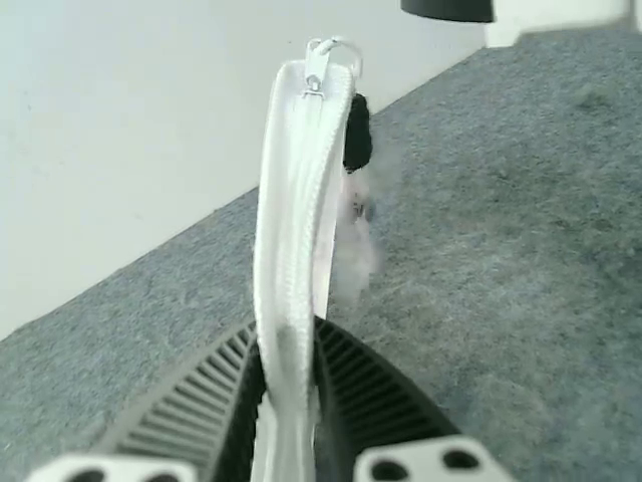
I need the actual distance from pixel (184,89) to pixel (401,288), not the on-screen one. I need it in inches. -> 12
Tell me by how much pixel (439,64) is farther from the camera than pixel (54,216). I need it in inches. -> 4
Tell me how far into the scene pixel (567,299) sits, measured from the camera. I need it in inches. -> 10
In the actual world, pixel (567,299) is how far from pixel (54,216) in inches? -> 17
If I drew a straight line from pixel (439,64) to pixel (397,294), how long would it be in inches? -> 14
